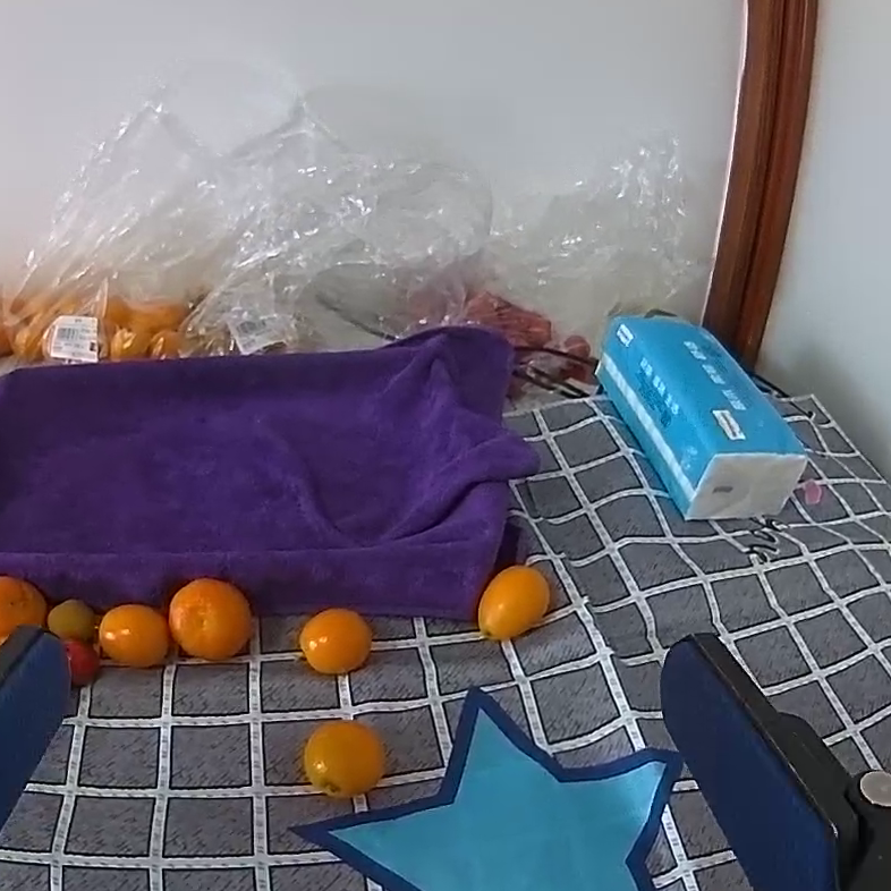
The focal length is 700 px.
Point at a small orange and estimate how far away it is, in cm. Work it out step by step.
Position in the image: (211, 616)
Edge pixels: (169, 620), (253, 620)
Size in pixels = 253 - 169 = 84 px
Actual size: about 4.1 cm
Distance from the camera = focal length * actual size / size in pixels = 700 * 4.1 / 84 = 34.2 cm
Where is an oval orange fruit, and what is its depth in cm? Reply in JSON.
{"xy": [135, 636], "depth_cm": 31.3}
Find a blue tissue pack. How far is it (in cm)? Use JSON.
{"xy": [721, 447], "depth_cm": 36.8}
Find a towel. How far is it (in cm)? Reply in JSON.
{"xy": [298, 477], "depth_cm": 42.4}
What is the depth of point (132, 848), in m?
0.236
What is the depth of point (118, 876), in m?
0.225
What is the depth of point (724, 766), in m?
0.083
